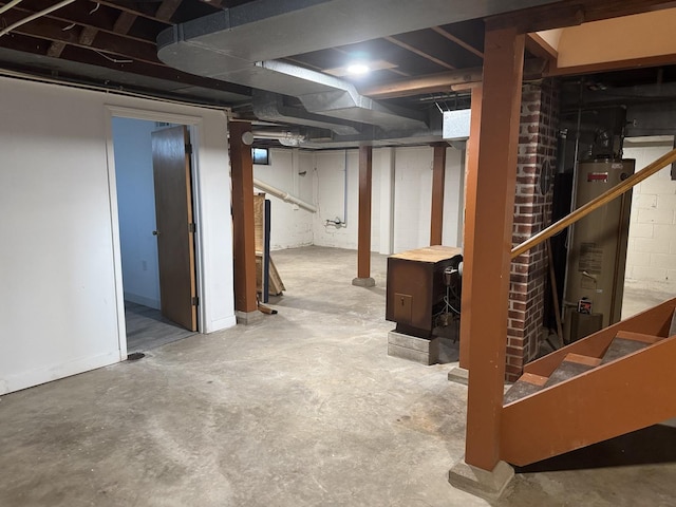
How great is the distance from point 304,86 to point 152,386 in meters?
2.43

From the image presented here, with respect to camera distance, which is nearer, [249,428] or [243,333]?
[249,428]

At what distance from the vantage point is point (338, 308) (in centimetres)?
543

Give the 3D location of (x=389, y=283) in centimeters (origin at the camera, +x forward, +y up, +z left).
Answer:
(391, -26, -44)

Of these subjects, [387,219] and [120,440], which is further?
[387,219]

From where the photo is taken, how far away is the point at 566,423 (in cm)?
213

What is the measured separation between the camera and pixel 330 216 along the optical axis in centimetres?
1022

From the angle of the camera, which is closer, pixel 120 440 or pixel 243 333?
pixel 120 440

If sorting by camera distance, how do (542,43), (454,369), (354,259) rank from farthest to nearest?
(354,259), (454,369), (542,43)

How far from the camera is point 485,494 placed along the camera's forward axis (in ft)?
7.09

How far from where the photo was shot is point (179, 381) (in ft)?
11.2

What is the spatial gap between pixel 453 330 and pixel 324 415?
80.0 inches

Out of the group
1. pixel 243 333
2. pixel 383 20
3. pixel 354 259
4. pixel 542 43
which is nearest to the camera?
pixel 383 20

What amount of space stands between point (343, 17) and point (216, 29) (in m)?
0.65

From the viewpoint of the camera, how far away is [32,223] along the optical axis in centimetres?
324

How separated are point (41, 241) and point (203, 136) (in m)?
1.68

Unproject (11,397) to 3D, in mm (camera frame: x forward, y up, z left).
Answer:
(3148, -997, 2261)

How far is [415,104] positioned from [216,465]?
12.8 feet

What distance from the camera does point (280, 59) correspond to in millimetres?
2822

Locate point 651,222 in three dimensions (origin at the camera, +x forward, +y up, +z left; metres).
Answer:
(6.20, 0.42, -4.27)

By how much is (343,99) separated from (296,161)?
6538 millimetres

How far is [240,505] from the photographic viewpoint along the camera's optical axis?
210 cm

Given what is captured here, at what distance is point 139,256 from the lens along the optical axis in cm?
536
